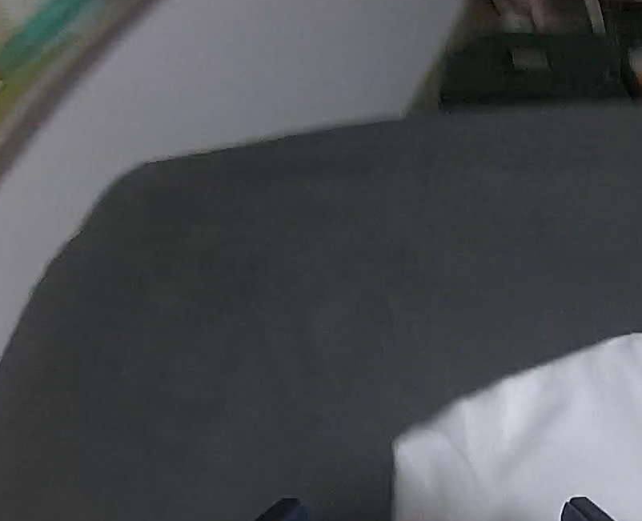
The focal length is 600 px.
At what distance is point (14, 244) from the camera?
0.60 metres

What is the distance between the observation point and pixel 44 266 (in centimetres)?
63.0

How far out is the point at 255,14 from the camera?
0.96m

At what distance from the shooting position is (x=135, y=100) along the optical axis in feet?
2.47

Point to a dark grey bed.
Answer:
(343,265)

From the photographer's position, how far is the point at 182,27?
82.5cm

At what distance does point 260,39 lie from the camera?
972 millimetres

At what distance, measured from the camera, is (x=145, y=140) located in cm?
76.6

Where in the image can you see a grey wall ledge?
(86, 37)

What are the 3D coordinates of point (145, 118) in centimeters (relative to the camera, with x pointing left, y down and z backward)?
(24.0, -19.5, -77.0)

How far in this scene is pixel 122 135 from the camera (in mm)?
736
